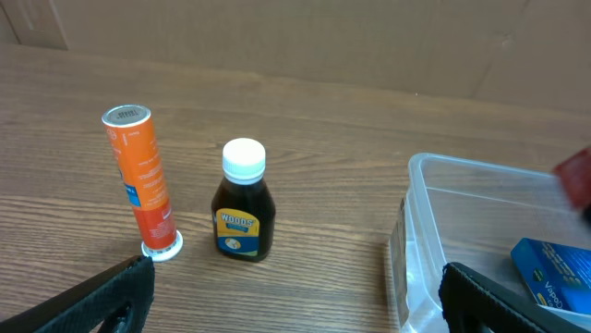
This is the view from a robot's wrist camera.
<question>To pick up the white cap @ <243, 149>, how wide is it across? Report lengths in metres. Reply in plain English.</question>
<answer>Around 0.028 m across.</answer>
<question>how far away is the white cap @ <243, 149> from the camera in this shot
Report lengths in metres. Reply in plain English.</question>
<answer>Around 0.208 m.</answer>
